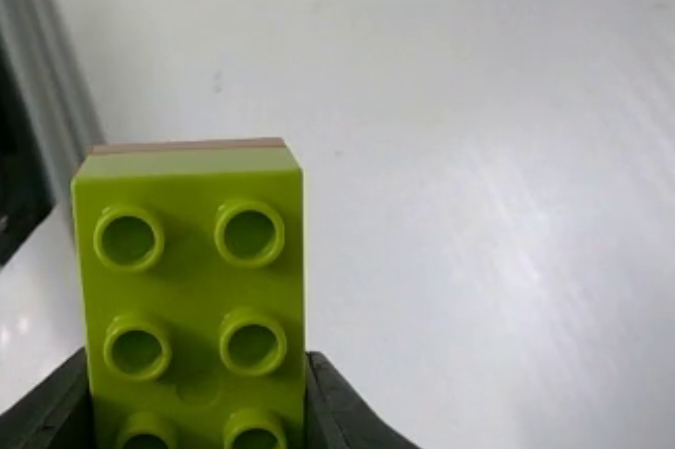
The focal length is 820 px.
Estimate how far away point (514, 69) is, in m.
0.252
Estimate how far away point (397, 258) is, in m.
0.285
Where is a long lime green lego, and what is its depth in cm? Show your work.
Location: (192, 329)
Edge pixels: (87, 362), (303, 352)
Span in the image = √((303 − 87)² + (362 − 352)²) = 216 px
Real span ≈ 3.2 cm
Depth = focal length × real span / span in the image = 820 × 3.2 / 216 = 12.1 cm
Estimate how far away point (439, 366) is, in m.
0.274
